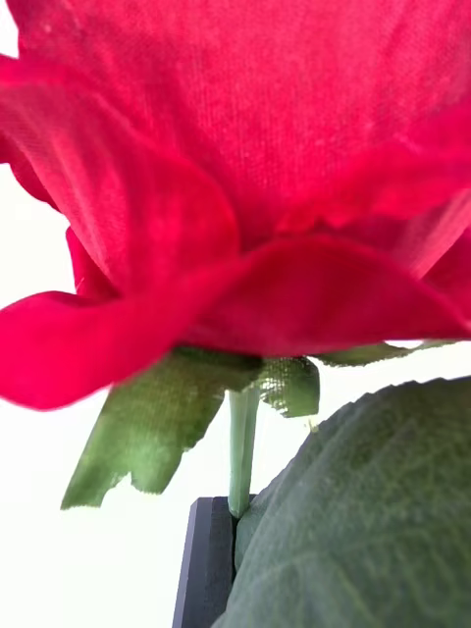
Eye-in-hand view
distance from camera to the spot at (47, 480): 0.266 m
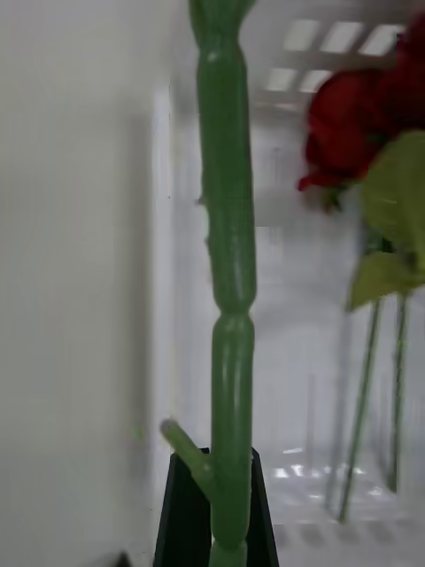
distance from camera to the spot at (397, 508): 0.268 m
